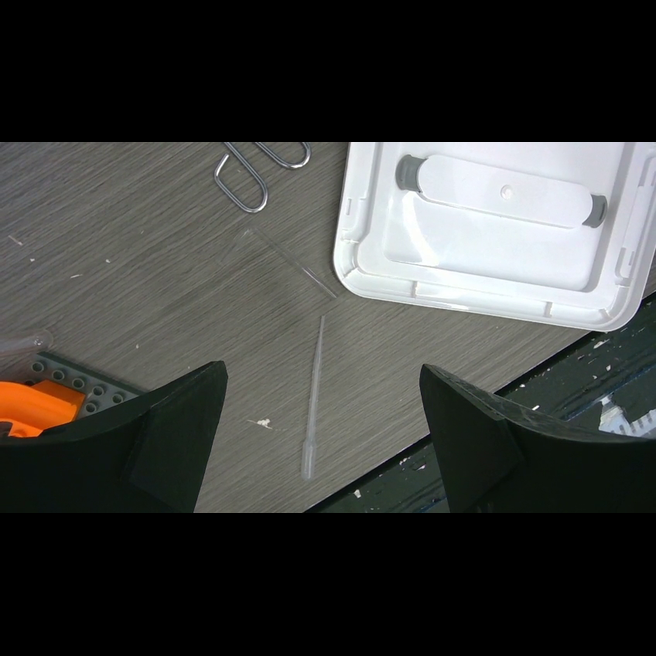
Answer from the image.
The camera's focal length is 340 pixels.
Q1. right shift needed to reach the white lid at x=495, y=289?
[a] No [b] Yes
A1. b

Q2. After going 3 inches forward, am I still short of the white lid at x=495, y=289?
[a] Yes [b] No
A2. a

